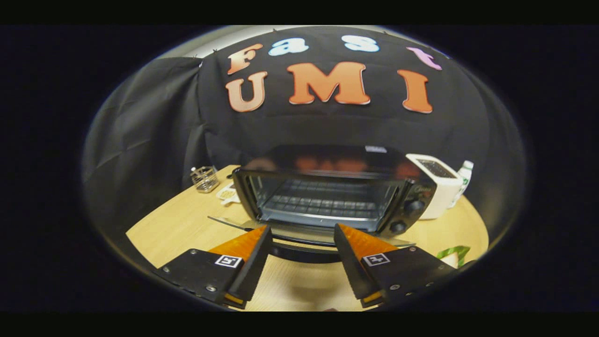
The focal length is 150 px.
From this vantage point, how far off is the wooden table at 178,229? Roughly 319 millimeters from the viewpoint.
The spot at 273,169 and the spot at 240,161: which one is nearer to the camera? That's the spot at 273,169.
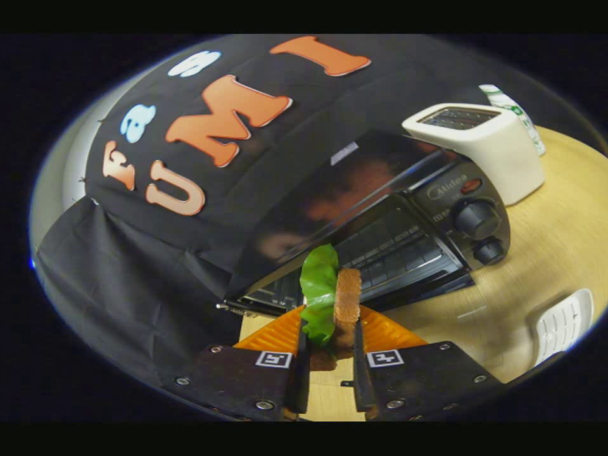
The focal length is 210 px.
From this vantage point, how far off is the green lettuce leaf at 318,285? Roughly 122 millimeters from the viewpoint.
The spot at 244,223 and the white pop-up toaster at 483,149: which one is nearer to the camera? That's the white pop-up toaster at 483,149.
